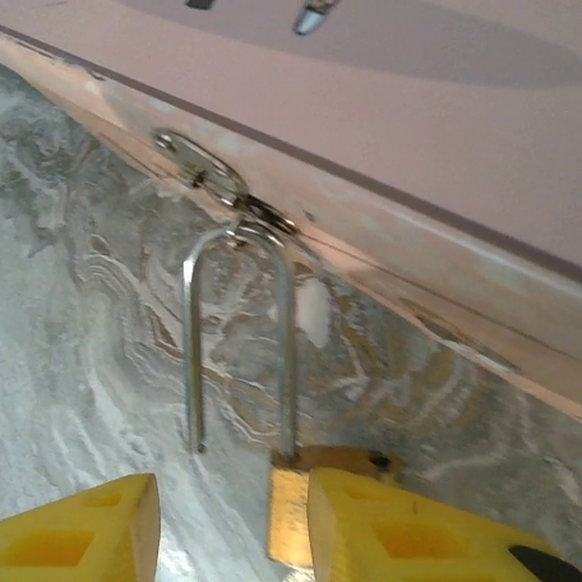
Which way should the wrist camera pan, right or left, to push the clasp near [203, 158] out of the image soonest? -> Right.
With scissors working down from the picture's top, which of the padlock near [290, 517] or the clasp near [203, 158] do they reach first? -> The clasp.
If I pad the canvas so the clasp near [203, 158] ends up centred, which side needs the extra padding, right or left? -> Left.
